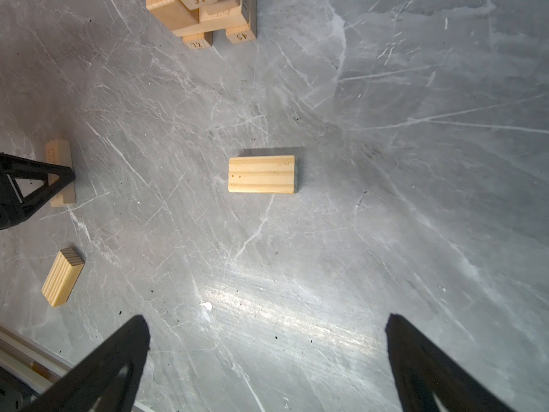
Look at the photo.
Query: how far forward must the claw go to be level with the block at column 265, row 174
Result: 12.5 cm.
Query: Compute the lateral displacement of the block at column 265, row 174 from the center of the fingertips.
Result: Estimate: 0.2 cm right.
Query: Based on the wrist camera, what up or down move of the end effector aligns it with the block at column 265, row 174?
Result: Move 0.7 cm up.
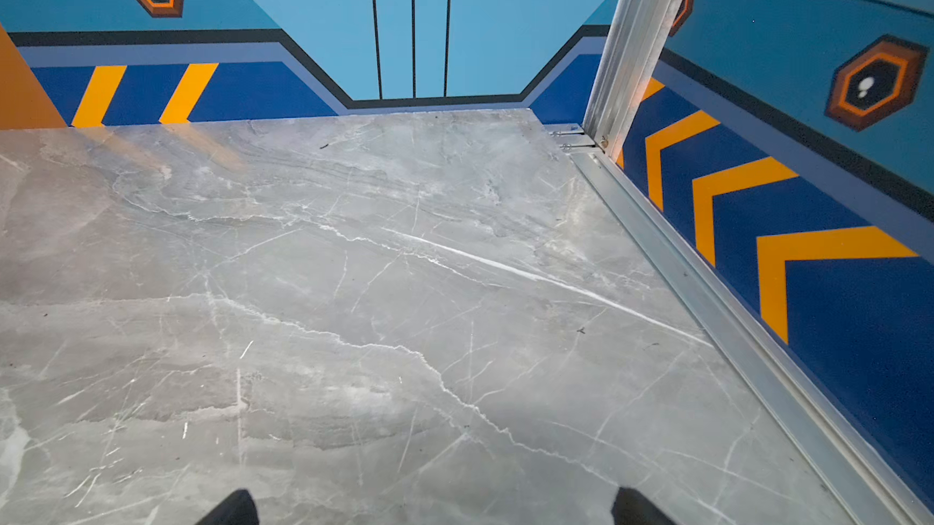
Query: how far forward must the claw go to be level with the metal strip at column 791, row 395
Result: 10.0 cm.
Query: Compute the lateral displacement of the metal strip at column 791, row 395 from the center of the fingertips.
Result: Estimate: 20.9 cm right.
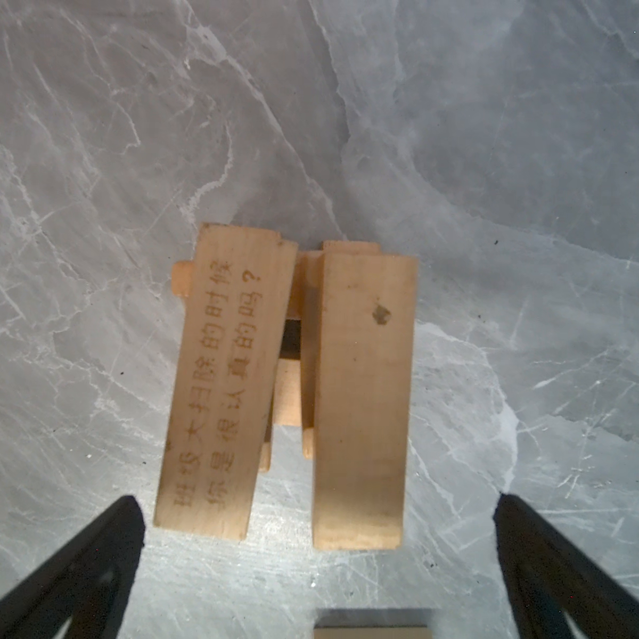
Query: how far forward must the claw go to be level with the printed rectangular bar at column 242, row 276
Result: 2.2 cm.
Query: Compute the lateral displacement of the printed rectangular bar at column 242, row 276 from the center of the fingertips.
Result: Estimate: 1.7 cm left.
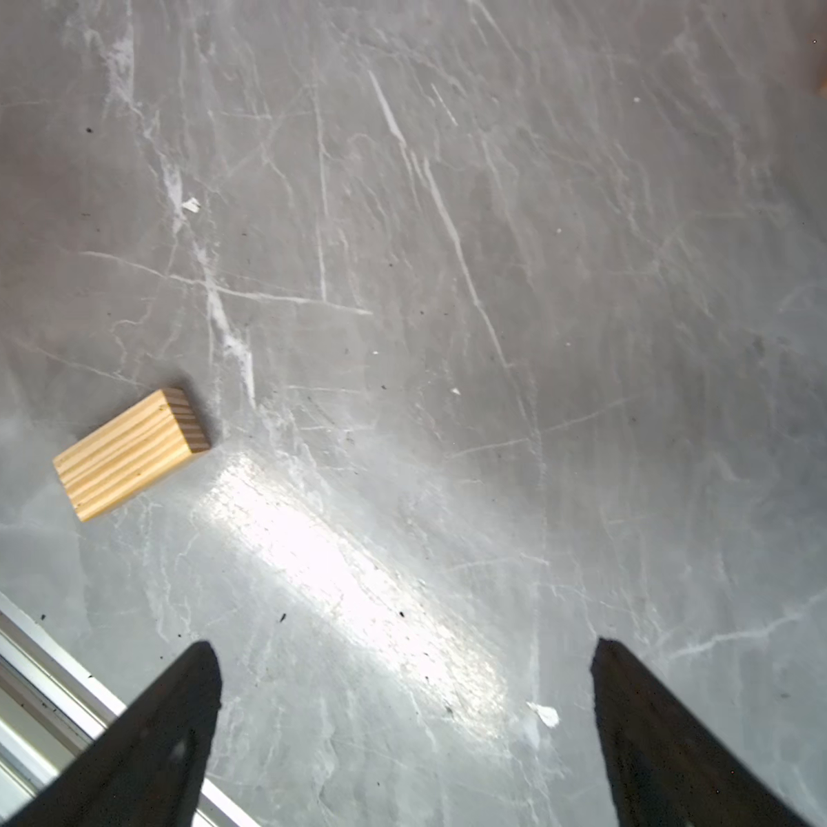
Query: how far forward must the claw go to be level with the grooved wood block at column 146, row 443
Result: 10.4 cm.
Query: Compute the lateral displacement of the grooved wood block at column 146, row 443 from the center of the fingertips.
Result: Estimate: 10.5 cm left.
